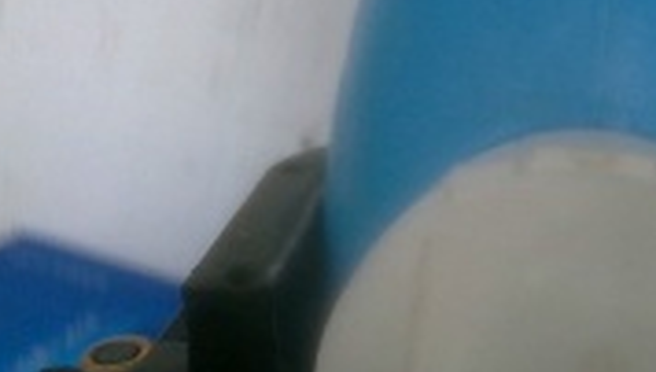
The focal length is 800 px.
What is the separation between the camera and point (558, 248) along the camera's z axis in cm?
5.8

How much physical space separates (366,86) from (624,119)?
2.7cm

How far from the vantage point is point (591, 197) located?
60 mm

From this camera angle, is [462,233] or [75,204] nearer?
[462,233]

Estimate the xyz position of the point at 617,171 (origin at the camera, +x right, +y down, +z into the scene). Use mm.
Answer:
(23, -1, 61)

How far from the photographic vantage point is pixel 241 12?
0.37 m

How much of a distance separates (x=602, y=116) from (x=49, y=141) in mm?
376

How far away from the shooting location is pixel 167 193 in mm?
400

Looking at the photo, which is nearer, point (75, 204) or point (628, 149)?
point (628, 149)

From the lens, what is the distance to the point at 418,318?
6.1 centimetres

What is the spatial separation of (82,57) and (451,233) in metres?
0.36

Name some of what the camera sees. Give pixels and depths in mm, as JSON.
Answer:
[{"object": "bottle", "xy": [606, 12], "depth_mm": 68}]

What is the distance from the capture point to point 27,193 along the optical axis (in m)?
0.42

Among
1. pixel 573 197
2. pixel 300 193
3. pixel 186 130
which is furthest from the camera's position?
pixel 186 130

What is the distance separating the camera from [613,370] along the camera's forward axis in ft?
0.18

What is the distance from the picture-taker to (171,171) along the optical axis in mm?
397

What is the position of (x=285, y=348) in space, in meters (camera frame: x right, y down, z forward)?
(-0.004, 0.015, 0.078)
